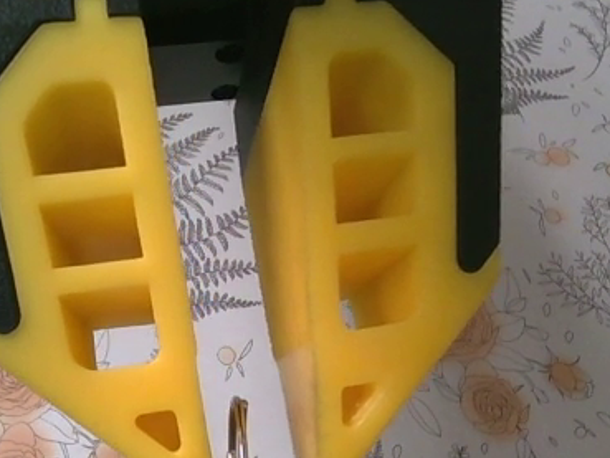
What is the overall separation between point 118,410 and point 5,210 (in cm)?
2.8

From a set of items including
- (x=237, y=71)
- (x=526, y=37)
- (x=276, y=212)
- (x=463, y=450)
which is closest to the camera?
(x=276, y=212)

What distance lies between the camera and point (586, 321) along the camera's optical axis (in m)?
0.312

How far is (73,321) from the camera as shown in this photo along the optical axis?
3.12 inches

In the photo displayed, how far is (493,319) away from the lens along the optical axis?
0.306 m

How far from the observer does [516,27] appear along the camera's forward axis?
1.434 feet

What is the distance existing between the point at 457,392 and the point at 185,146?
184 mm

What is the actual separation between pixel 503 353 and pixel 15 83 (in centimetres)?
26.5

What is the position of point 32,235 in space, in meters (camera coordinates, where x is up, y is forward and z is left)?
(-0.001, 0.072, 0.032)

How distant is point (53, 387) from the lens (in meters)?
0.074

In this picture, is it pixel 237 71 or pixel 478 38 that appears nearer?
pixel 478 38

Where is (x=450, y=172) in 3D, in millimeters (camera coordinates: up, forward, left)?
(7, 85, -18)

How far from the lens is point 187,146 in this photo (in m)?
0.345

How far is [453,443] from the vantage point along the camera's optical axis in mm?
268

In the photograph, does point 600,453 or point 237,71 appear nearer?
point 237,71

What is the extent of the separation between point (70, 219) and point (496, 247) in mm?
55

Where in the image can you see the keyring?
(238, 432)

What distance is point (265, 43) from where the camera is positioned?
9.6cm
